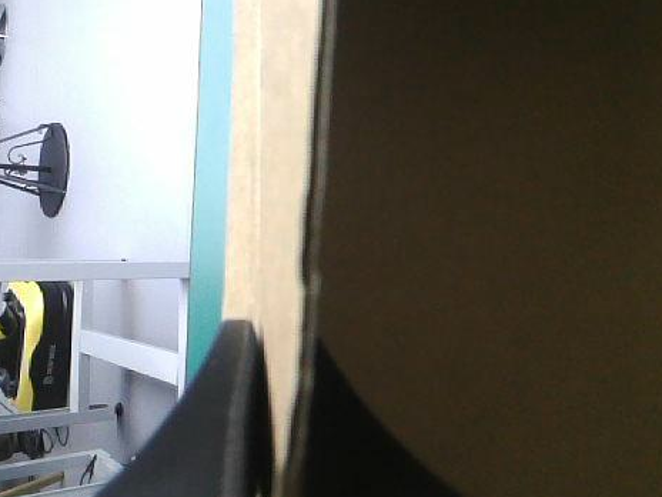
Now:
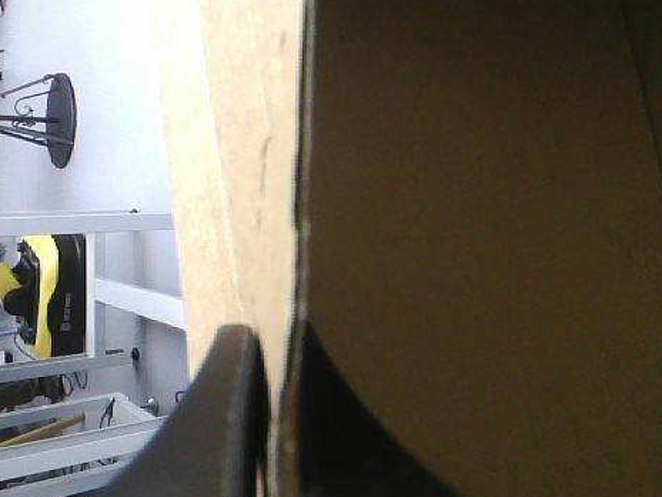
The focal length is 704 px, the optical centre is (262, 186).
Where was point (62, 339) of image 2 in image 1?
[44, 392]
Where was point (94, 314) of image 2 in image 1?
[79, 367]
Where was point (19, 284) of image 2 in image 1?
[2, 335]
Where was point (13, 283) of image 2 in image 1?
out of view
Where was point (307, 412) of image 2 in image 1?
on the gripper
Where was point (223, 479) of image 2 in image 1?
on the gripper
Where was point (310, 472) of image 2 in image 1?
on the gripper
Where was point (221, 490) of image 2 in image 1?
on the gripper
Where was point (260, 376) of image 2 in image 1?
on the gripper
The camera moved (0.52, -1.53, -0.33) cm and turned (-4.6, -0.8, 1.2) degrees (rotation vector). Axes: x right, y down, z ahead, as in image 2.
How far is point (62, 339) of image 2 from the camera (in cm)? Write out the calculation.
Match in image 1: (44, 392)
Lens distortion: small
With the camera's turn undone = (44, 392) rotated by (4.6, 0.8, -1.2) degrees = (63, 335)
Disparity in y = 335 - 339 = -4 px, too small to triangulate
Depth by eye: about 334.7 cm
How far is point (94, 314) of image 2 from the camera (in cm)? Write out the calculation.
Match in image 1: (79, 367)
Lens distortion: small
With the camera's turn undone = (79, 367) rotated by (4.6, 0.8, -1.2) degrees = (96, 311)
Disparity in y = 311 - 314 = -3 px, too small to triangulate
Depth by eye: about 329.1 cm
